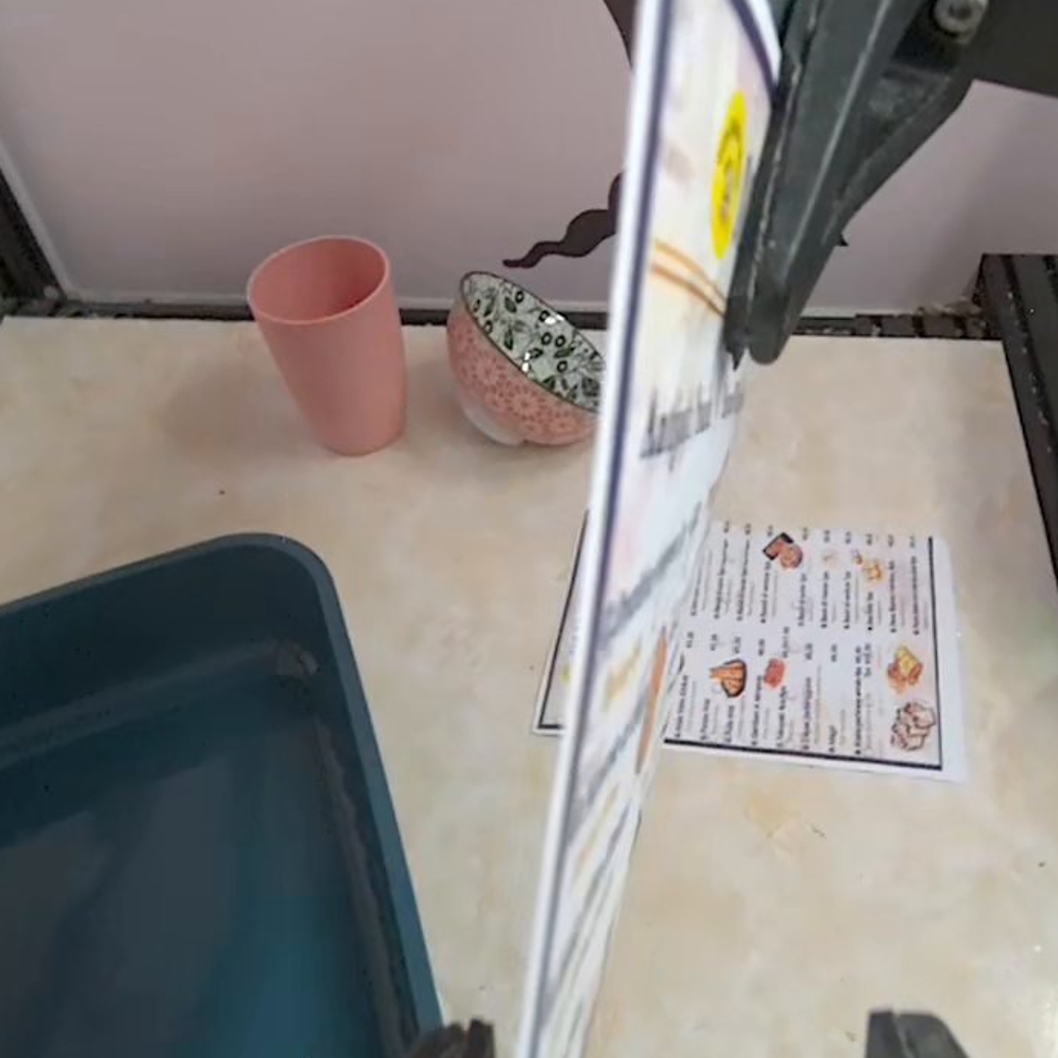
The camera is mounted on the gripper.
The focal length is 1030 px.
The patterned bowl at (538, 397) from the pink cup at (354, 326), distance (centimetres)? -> Around 10.9 centimetres.
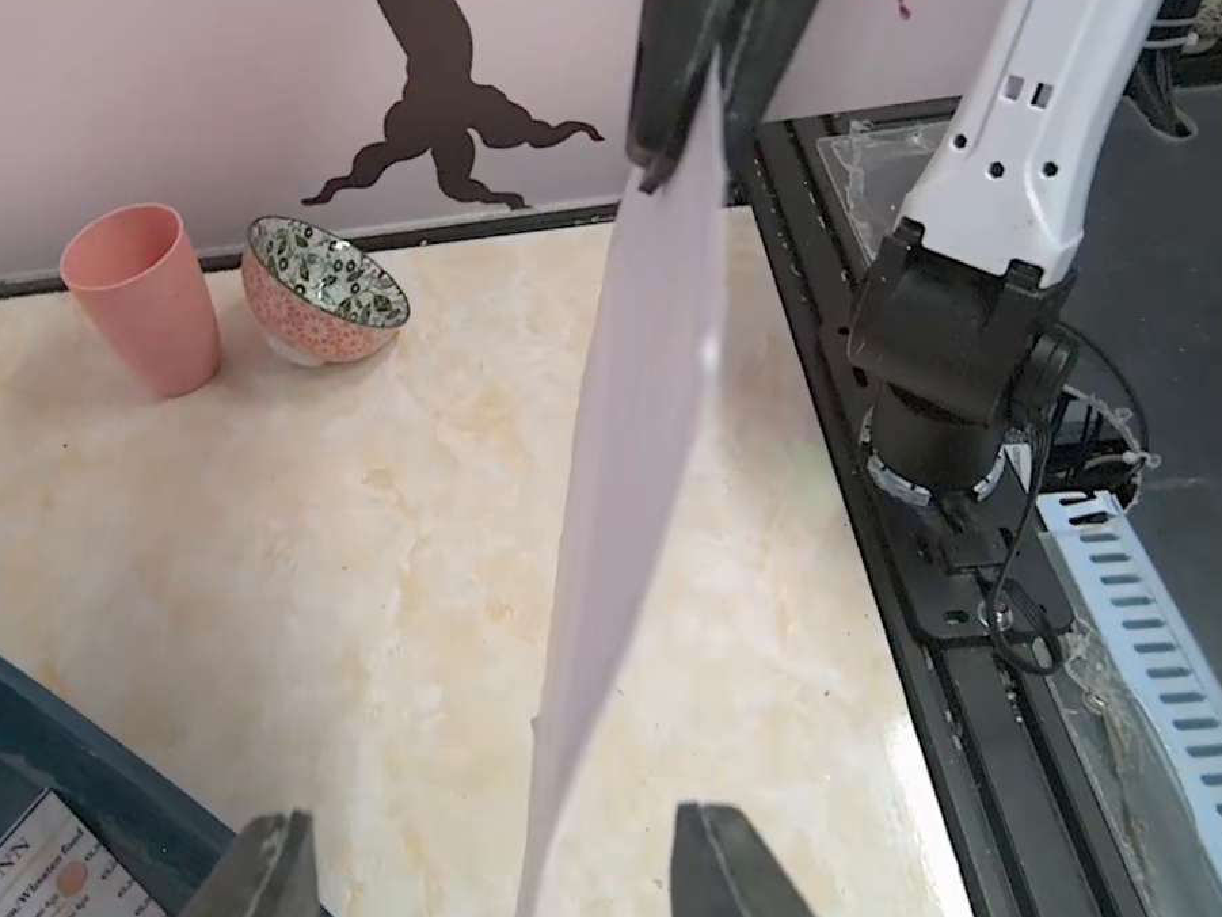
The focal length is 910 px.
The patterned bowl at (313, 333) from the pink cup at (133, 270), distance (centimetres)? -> Around 13.8 centimetres.
